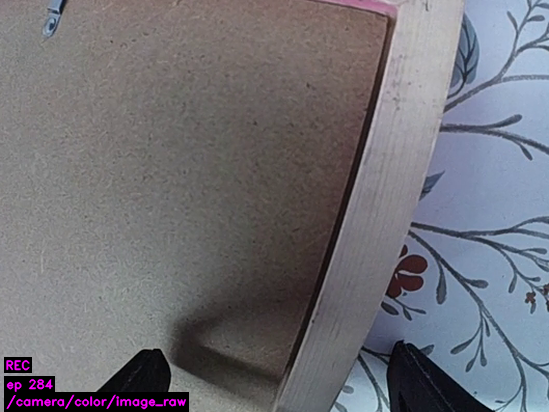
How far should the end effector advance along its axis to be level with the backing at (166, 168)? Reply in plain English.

The along-axis distance from the fingertips to the backing at (166, 168) works out to 28mm.

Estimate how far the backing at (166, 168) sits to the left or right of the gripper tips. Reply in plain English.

The TCP must translate sideways to align with the backing at (166, 168), by 31mm to the left.

